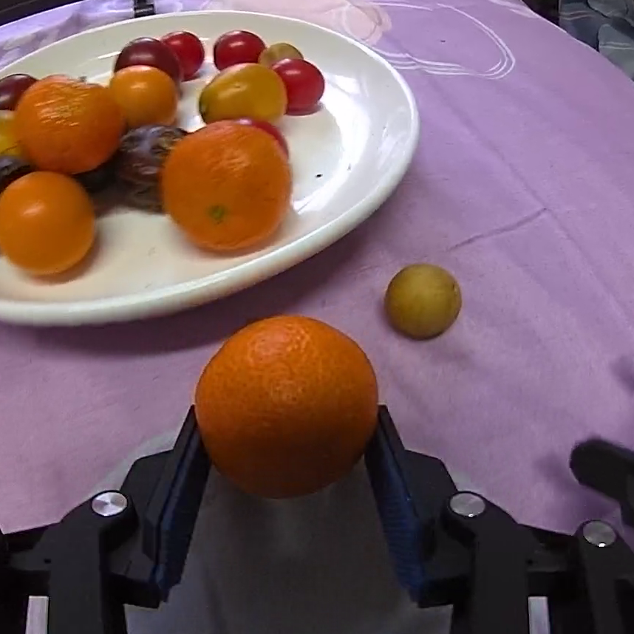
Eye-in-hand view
Query: If this were one lens of a stereo pair, which would show the smaller disparity between left and right images: the orange at (287, 395) or the tomato at (303, 82)?
Result: The tomato.
Query: If the picture loses rows of pixels from its top, does the orange at (287, 395) outlast the tomato at (303, 82)?
Result: Yes.
Query: A scan reads the image's pixels row by row starting from the bottom. Which does it reach first, the orange at (287, 395) or the tomato at (303, 82)?
Result: The orange.
